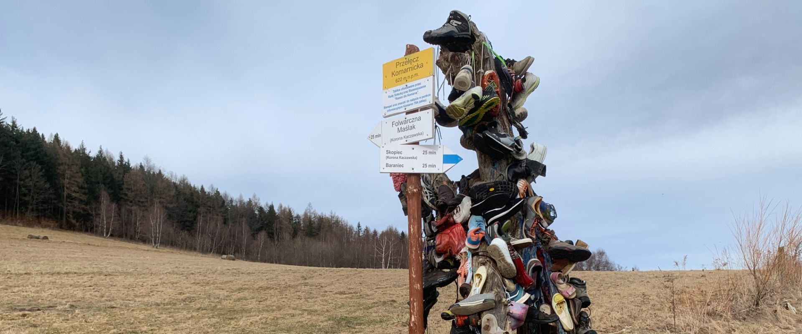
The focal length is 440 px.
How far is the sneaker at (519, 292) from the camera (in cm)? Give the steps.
Edge pixels: (515, 284), (529, 298)
Real size across the view ≈ 17.1 cm
Size in the image = √((529 - 515)² + (298 - 284)²) = 20 px
Depth = focal length × real size / size in the image = 440 × 17.1 / 20 = 376.2 cm
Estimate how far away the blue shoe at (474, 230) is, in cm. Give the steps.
Edge pixels: (478, 215), (473, 249)
Real size across the view ≈ 30.0 cm
Size in the image = √((478 - 473)² + (249 - 215)²) = 34 px
Depth = focal length × real size / size in the image = 440 × 30.0 / 34 = 388.2 cm
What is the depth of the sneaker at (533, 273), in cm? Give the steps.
Edge pixels: (541, 263), (533, 284)
Real size across the view ≈ 20.7 cm
Size in the image = √((541 - 533)² + (284 - 263)²) = 22 px
Depth = focal length × real size / size in the image = 440 × 20.7 / 22 = 414.0 cm
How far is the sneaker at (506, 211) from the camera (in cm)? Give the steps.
Edge pixels: (484, 218), (525, 199)
Real size across the view ≈ 41.2 cm
Size in the image = √((525 - 484)² + (218 - 199)²) = 45 px
Depth = focal length × real size / size in the image = 440 × 41.2 / 45 = 402.8 cm
